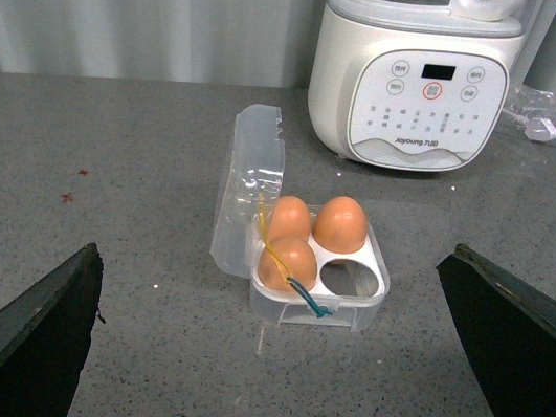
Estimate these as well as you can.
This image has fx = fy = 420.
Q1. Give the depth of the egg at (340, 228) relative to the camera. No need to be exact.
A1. The depth is 31cm.

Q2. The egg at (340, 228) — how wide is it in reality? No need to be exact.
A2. Approximately 4cm.

